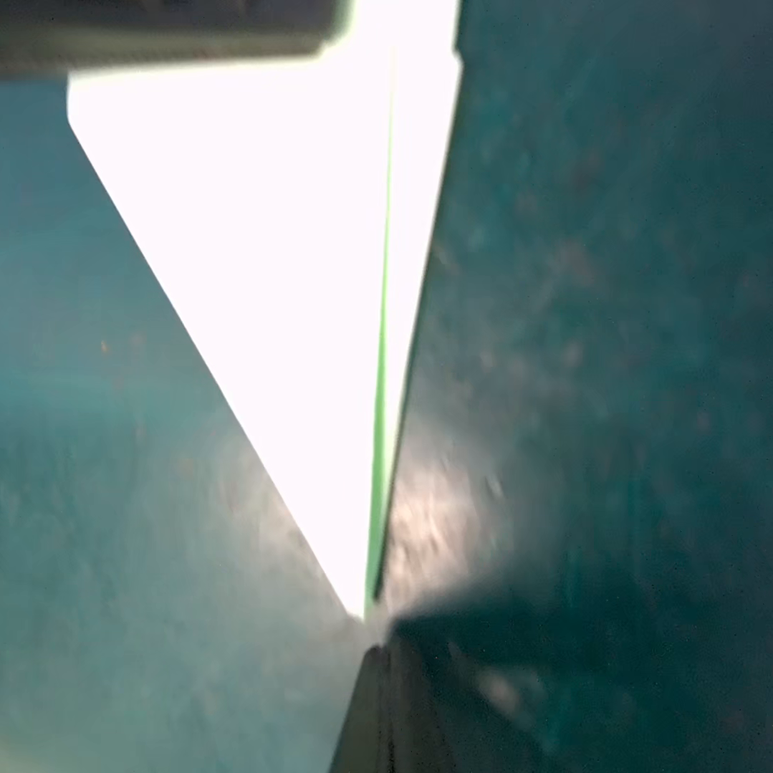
The side-to-side move that centers the gripper on the paper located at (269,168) is 0.8 in to the left.
In the gripper frame, the vertical correction needed to align with the paper is 3.2 in up.
Looking through the camera, the paper is about 3.9 in away.
